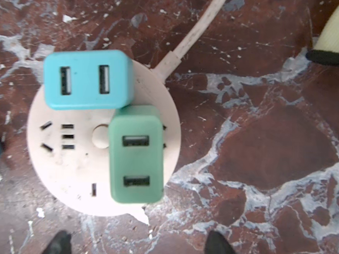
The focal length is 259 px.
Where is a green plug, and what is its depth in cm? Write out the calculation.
Position in the image: (138, 153)
Opposite edges: (109, 154), (163, 154)
Size in the image = 163 - 109 = 54 px
Physical size ~ 2.6 cm
Depth = focal length * physical size / size in the image = 259 * 2.6 / 54 = 12.5 cm
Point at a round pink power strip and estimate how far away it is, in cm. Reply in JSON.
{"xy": [80, 174], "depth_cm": 17.1}
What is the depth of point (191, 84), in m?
0.192
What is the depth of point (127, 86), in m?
0.120
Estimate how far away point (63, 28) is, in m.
0.193
